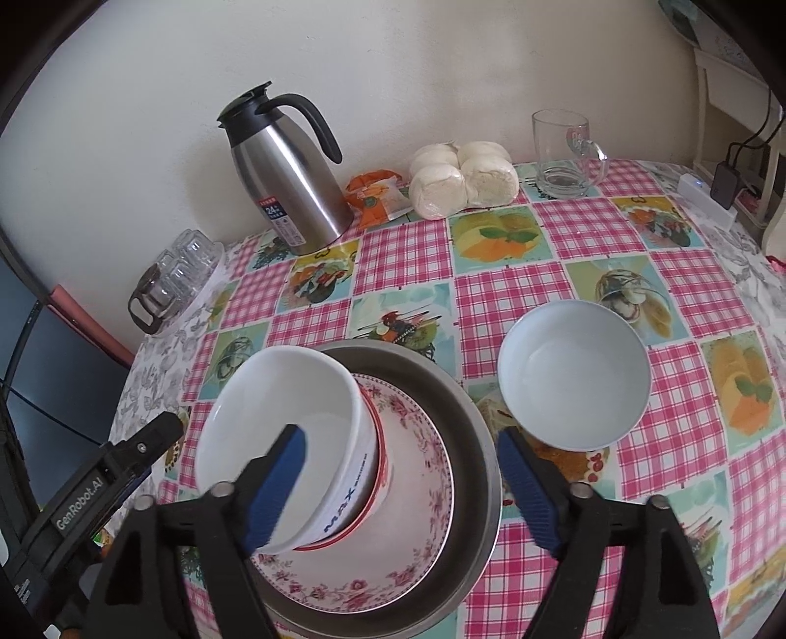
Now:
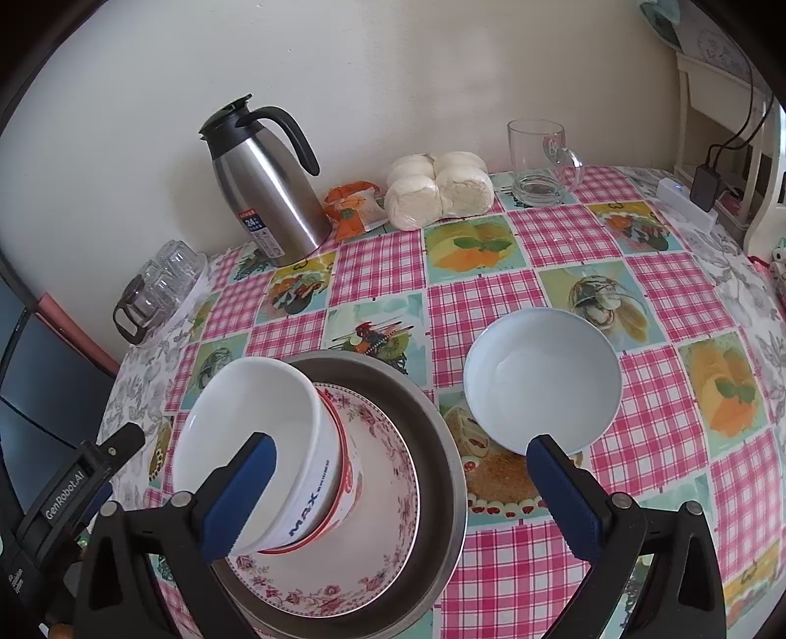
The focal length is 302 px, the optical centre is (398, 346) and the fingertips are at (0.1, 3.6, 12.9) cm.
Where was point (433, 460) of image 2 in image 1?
[467, 452]
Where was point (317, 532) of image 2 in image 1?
[353, 526]
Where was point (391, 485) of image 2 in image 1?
[423, 478]
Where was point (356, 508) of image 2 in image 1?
[387, 502]
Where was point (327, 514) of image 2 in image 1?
[363, 508]
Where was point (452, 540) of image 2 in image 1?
[486, 533]
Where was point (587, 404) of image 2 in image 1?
[616, 397]
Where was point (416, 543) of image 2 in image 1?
[449, 537]
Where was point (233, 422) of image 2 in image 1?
[264, 412]
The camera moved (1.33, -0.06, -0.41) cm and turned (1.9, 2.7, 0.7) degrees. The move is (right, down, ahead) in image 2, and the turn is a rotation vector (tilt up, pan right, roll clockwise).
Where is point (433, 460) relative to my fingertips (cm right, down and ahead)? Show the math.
Same point in image 1: (467, 452)
Lens distortion: too large to triangulate
Depth by eye ≈ 17.6 cm
Right of the camera ≈ 2.1 cm
Down from the camera ≈ 7.0 cm
From the fingertips = (right, down, depth) − fingertips = (2.1, 7.0, 17.6) − (0.1, 3.6, 12.9) = (2.0, 3.4, 4.7) cm
Would closing now pinch that exact spot? no
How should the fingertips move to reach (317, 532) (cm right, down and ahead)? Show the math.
Same point in image 1: (353, 526)
Lens distortion: too large to triangulate
Depth by eye ≈ 13.2 cm
Right of the camera ≈ -4.2 cm
Down from the camera ≈ 9.7 cm
From the fingertips = (right, down, depth) − fingertips = (-4.2, 9.7, 13.2) − (0.1, 3.6, 12.9) = (-4.3, 6.1, 0.3) cm
Would closing now pinch that exact spot? no
